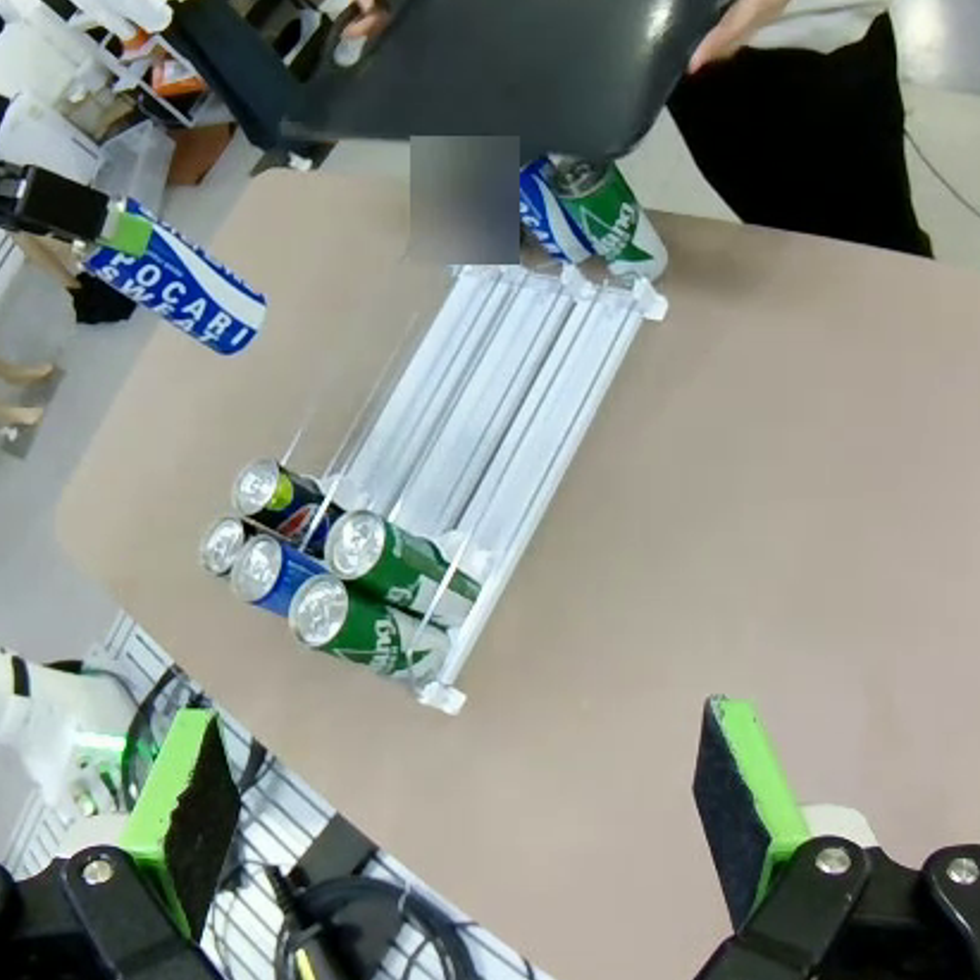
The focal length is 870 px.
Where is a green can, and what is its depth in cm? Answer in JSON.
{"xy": [342, 623], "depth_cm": 56.8}
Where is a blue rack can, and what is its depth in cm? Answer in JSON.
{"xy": [139, 258], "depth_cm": 46.4}
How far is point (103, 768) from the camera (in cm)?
97.5
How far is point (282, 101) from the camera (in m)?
2.550
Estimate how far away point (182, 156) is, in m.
3.187
